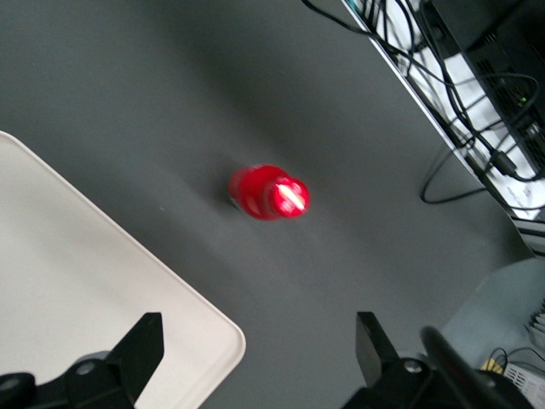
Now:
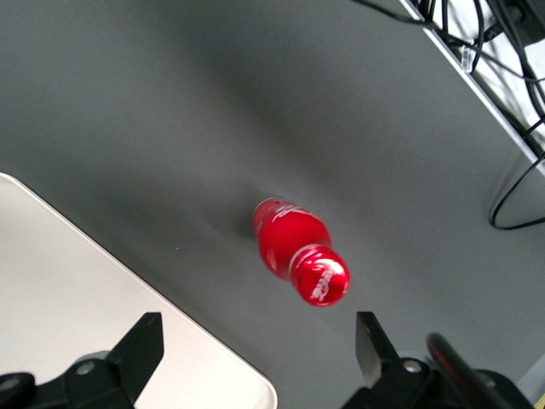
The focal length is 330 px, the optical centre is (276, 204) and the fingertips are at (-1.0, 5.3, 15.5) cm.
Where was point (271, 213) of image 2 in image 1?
[246, 172]
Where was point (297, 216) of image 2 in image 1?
[268, 167]
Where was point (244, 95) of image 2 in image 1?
[225, 81]
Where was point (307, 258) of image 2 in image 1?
[275, 183]
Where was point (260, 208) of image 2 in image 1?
[235, 173]
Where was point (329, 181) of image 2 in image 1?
[291, 156]
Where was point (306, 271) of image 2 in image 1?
[277, 190]
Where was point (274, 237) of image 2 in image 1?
[250, 181]
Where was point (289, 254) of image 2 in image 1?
[262, 186]
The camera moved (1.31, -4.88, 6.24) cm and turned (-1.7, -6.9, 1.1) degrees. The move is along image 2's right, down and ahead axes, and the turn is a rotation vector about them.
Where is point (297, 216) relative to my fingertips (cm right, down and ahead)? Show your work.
In image 1: (268, 167)
Lens distortion: small
Without the rotation = (268, 167) rotated by (1.7, 6.9, -1.1) degrees = (307, 157)
Shift in y = 157 − 216 = -59 px
Pixels from centre = 157 − 204 = -47 px
Depth = (focal length × move down − pixels from centre × move ahead) / shift = (330 × (-4.88) − (-47) × 6.24) / (-59) = (-1610.4 − (-293.28)) / (-59) = -1317.12 / (-59) = 22.3 cm
Right of the camera = (x − centre x) × depth / focal length = (297 − 276) × 22.3 / 330 = 1.4 cm
Down from the camera = (y − centre y) × depth / focal length = (216 − 204) × 22.3 / 330 = 0.8 cm
From the fingertips = (right, down, depth) − fingertips = (1.4, 0.8, 22.3) − (-1.0, 5.3, 15.5) = (2.4, -4.5, 6.8) cm
If I closed now, would that point be between the fingertips? no
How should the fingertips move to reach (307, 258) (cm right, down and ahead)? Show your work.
In image 1: (275, 183)
Lens distortion: small
Without the rotation = (275, 183) rotated by (1.7, 6.9, -1.1) degrees = (314, 173)
Shift in y = 173 − 258 = -85 px
Pixels from centre = 173 − 204 = -31 px
Depth = (focal length × move down − pixels from centre × move ahead) / shift = (330 × (-4.88) − (-31) × 6.24) / (-85) = (-1610.4 − (-193.44)) / (-85) = -1416.96 / (-85) = 16.7 cm
Right of the camera = (x − centre x) × depth / focal length = (307 − 276) × 16.7 / 330 = 1.6 cm
Down from the camera = (y − centre y) × depth / focal length = (258 − 204) × 16.7 / 330 = 2.7 cm
From the fingertips = (right, down, depth) − fingertips = (1.6, 2.7, 16.7) − (-1.0, 5.3, 15.5) = (2.6, -2.6, 1.2) cm
If I closed now, would that point be between the fingertips? no
